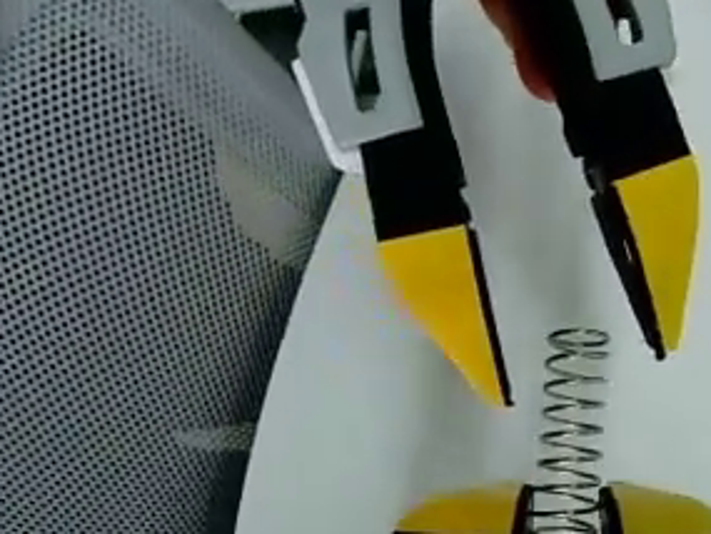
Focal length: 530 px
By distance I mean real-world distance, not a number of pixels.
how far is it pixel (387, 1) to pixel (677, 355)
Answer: about 6.8 in
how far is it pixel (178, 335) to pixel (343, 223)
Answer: about 3.7 in
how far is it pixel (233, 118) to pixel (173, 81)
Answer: about 1.4 in
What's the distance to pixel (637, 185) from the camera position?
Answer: about 4.1 in
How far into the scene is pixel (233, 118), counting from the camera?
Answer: about 9.0 in
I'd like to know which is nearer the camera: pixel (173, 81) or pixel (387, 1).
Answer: pixel (387, 1)
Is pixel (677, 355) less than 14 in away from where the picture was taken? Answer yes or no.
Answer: yes
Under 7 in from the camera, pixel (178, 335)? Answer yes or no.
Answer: no
